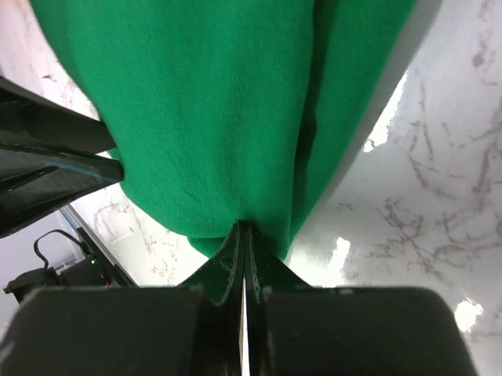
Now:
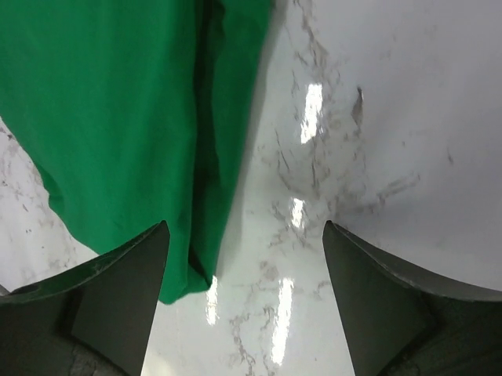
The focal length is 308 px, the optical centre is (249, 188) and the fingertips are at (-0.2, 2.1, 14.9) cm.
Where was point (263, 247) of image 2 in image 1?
[357, 256]
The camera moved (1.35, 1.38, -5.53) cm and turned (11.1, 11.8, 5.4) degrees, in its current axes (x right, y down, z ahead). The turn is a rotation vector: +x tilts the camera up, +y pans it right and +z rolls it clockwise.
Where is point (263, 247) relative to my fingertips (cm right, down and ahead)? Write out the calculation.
Match in image 1: (357, 256)
Lens distortion: small
Corrected for the turn = (357, 256) rotated by (-11.1, -11.8, -5.4) degrees = (302, 309)
Shift in y = 309 − 247 = 62 px
Pixels from centre = 309 − 188 = 121 px
Depth = (focal length × move down − pixels from centre × move ahead) ÷ shift = (308 × 1.38 − 121 × (-5.53)) ÷ 62 = (425.04 − (-669.13)) ÷ 62 = 1094.17 ÷ 62 = 17.6 cm
Right of the camera = (x − centre x) × depth ÷ focal length = (263 − 249) × 17.6 ÷ 308 = 0.8 cm
Down from the camera = (y − centre y) × depth ÷ focal length = (247 − 188) × 17.6 ÷ 308 = 3.4 cm
Offset = (right, down, depth) − fingertips = (0.8, 3.4, 17.6) − (-0.2, 2.1, 14.9) = (1.0, 1.3, 2.7) cm
Would closing now pinch that exact spot? no
